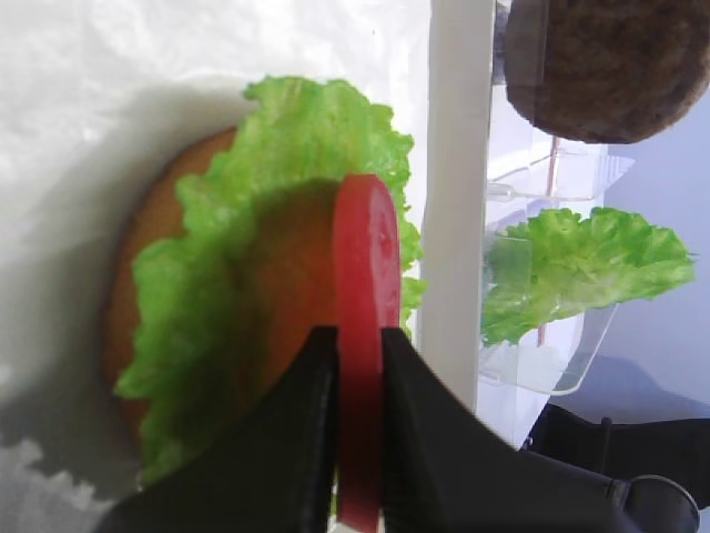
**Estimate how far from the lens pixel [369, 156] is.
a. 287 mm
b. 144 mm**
b.

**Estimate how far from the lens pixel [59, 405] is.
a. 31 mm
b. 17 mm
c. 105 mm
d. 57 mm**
c.

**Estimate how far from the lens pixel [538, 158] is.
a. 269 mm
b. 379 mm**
b.

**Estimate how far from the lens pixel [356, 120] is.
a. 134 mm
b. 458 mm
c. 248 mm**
a.

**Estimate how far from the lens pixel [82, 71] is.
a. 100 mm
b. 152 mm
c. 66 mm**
a.

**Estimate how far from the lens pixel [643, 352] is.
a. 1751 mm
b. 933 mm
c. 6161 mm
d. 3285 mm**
a.

